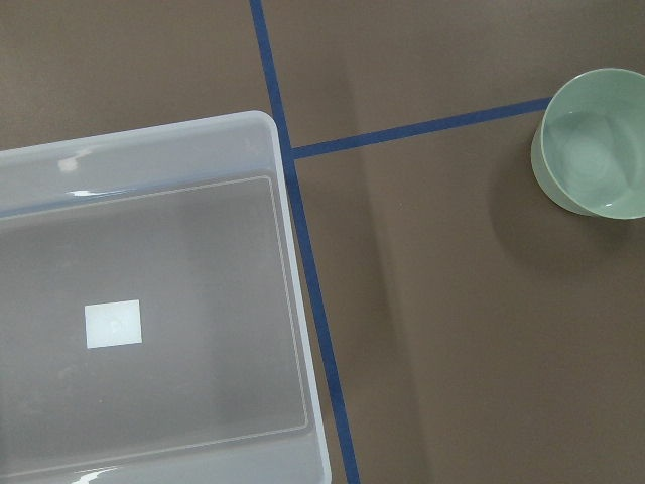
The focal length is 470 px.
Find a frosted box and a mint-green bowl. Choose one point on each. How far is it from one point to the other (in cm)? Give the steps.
Frosted box: pixel (254, 232), depth ≈ 38.9 cm
Mint-green bowl: pixel (595, 144), depth ≈ 39.9 cm
Difference across the image ≈ 29.9 cm
Depth difference = 39.9 - 38.9 = 1.0 cm
Straight-line distance = sqrt(difference across the image^2 + depth difference^2) = sqrt(29.9^2 + 1.0^2) = 29.9 cm
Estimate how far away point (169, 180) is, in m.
0.39
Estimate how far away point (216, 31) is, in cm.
40.8
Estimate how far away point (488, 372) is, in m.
0.38
